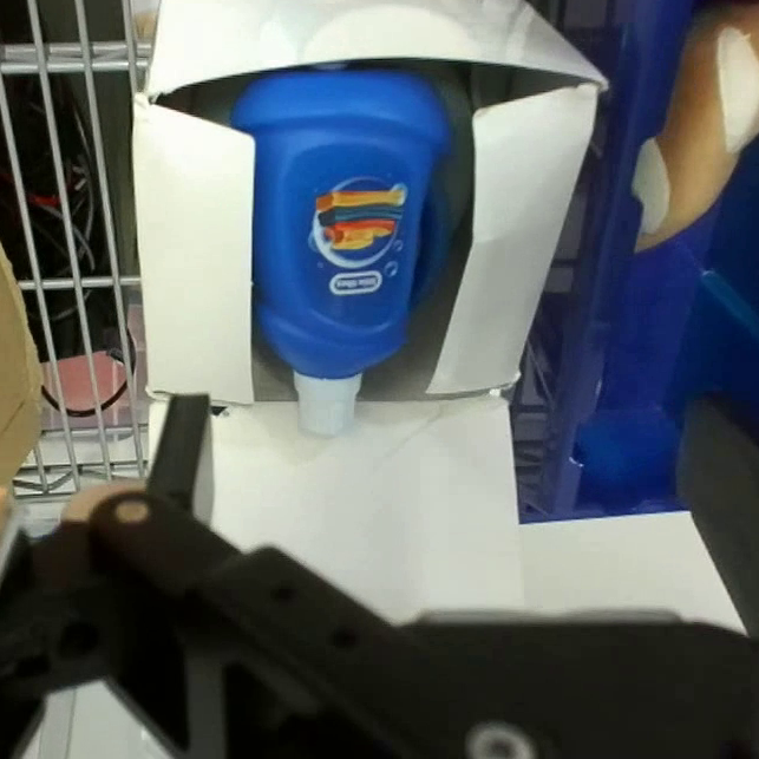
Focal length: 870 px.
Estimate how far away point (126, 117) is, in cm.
41.5
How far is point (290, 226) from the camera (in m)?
0.27
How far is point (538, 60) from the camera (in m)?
0.26
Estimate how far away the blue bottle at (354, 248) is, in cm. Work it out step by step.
Real size ≈ 10.1 cm
Endpoints: (333, 67), (369, 367)
Apparent size = √((369 − 333)² + (367 − 67)²) = 302 px
Distance from the camera = focal length × real size ÷ apparent size = 870 × 10.1 ÷ 302 = 29.1 cm
